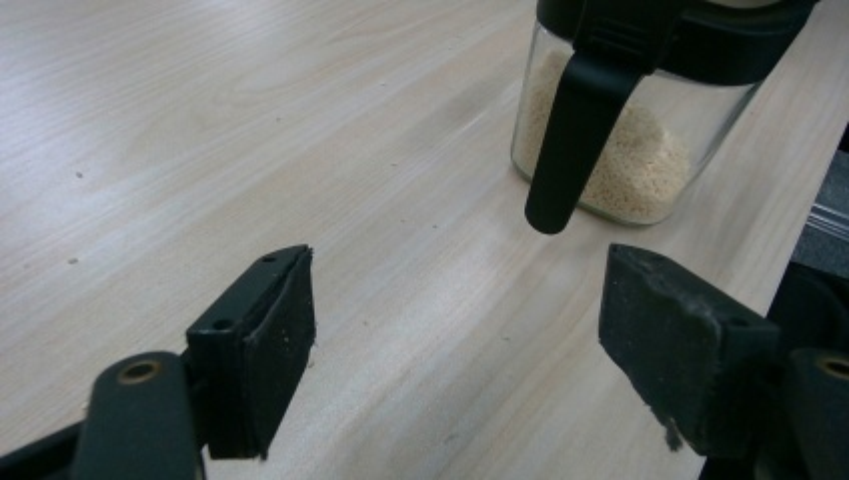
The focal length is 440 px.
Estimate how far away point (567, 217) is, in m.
0.145
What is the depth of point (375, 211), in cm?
18.4
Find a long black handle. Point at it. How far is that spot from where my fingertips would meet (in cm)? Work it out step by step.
Where the fingertips would meet: at (464, 264), depth ≈ 11.2 cm
Long black handle: at (599, 81), depth ≈ 11.6 cm
Ahead = object depth - fingertip depth = 11.6 - 11.2 = 0.4 cm
Right of the fingertips ≈ 3.7 cm
Down from the fingertips ≈ -4.9 cm
Total distance = sqrt(ahead^2 + right^2 + down^2) = sqrt(0.4^2 + 3.7^2 + (-4.9)^2) = 6.2 cm
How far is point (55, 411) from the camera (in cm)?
13.1
